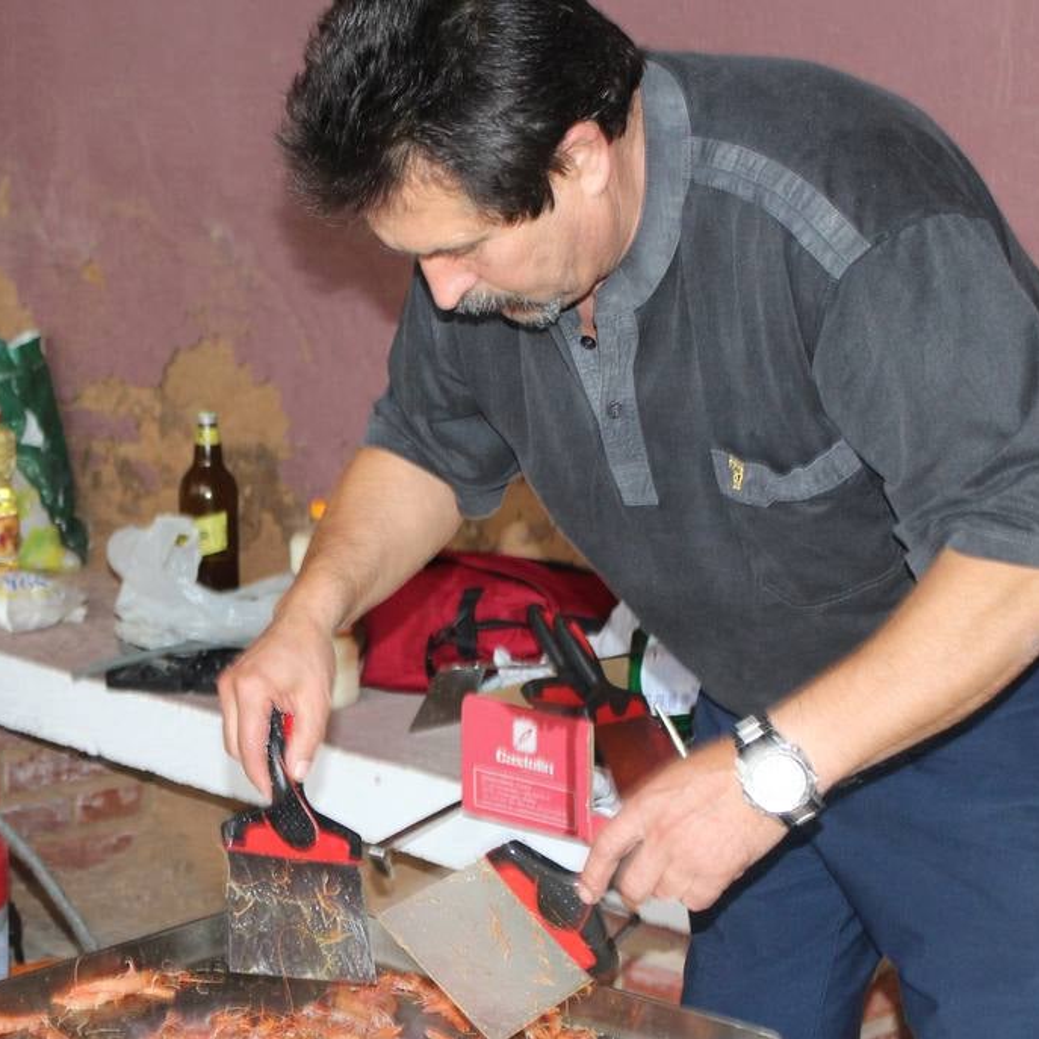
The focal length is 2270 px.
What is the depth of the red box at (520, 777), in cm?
329.5
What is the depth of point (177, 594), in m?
4.28
